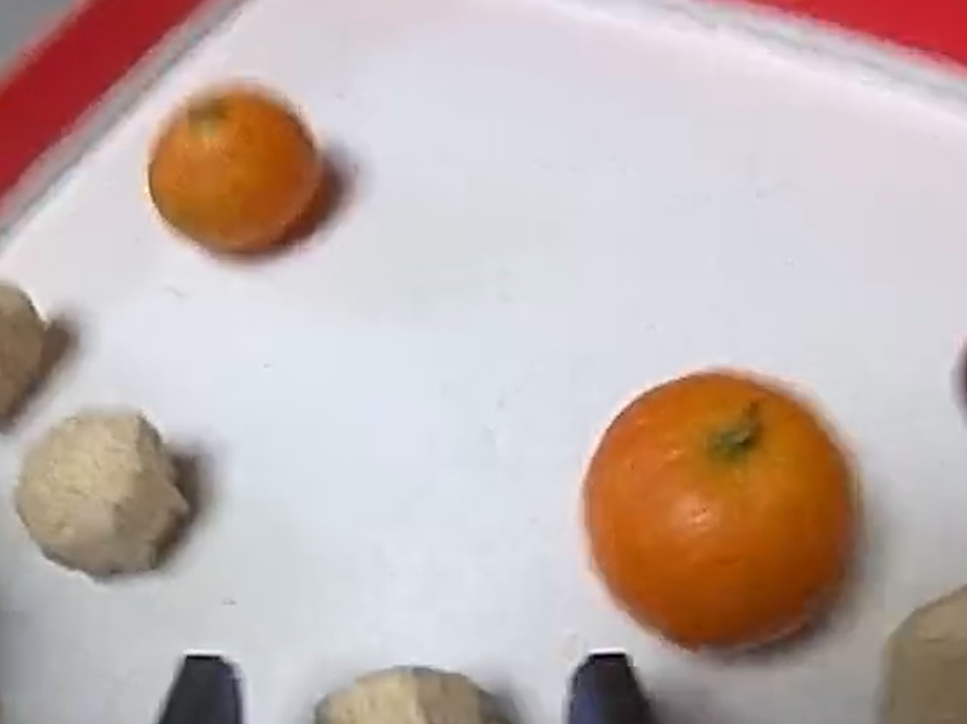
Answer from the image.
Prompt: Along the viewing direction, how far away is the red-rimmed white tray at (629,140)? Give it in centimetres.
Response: 19.6 cm

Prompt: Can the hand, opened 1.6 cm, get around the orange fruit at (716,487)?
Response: No

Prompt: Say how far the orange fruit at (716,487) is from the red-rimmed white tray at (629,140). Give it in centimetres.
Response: 9.7 cm

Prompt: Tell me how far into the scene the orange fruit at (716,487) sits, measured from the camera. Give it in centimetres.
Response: 12.0 cm

